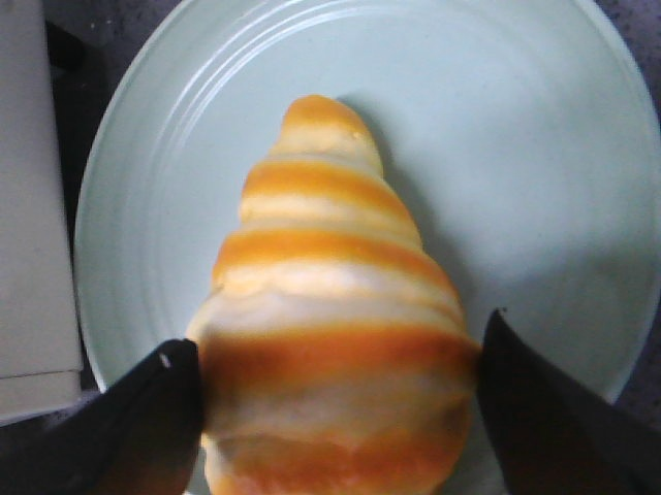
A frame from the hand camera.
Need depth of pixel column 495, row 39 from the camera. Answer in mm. 160 millimeters
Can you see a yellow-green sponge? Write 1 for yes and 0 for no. 0
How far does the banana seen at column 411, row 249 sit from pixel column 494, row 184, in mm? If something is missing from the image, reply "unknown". unknown
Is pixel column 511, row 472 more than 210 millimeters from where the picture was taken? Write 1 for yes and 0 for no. 0
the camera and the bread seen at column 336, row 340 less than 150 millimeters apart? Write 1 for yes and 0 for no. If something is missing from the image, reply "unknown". 1
